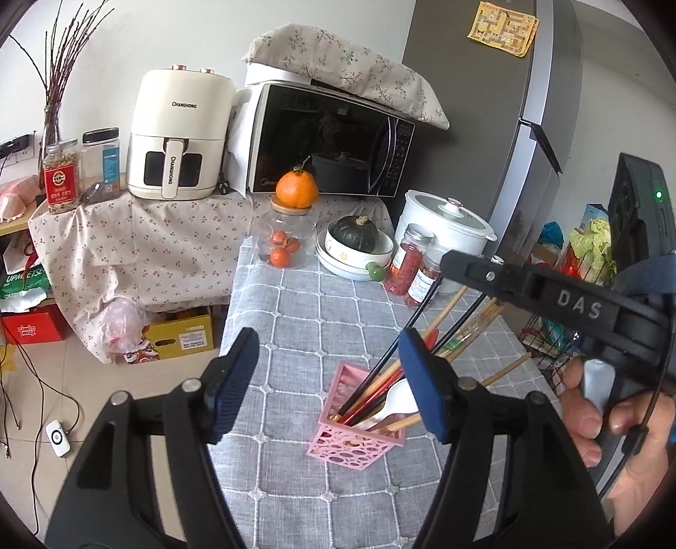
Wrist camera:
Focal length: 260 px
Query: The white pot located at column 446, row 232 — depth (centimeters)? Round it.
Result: Roughly 50 cm from the viewpoint.
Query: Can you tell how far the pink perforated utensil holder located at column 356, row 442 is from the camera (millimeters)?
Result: That's 200 mm.
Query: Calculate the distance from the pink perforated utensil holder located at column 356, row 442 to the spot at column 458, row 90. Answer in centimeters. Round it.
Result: About 96 cm.
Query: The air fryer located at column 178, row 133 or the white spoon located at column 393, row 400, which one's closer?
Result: The white spoon is nearer the lens.
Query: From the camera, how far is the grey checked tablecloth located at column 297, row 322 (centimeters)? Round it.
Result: Somewhere near 41 cm.
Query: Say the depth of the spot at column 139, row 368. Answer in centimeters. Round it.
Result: It's roughly 52 cm from the lens.
